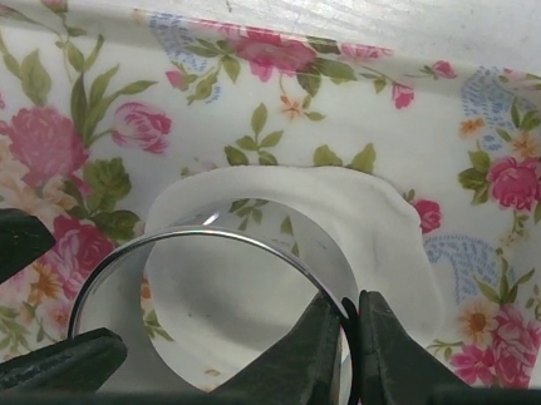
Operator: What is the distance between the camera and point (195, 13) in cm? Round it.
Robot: 17 cm
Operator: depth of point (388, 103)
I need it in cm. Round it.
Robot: 16 cm
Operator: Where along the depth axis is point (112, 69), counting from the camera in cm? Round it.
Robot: 18 cm
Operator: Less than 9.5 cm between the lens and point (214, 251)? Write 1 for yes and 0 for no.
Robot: 0
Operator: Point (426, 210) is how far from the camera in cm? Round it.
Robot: 17 cm
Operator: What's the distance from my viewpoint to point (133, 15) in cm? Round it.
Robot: 16 cm
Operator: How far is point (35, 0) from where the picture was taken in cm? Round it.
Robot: 16 cm
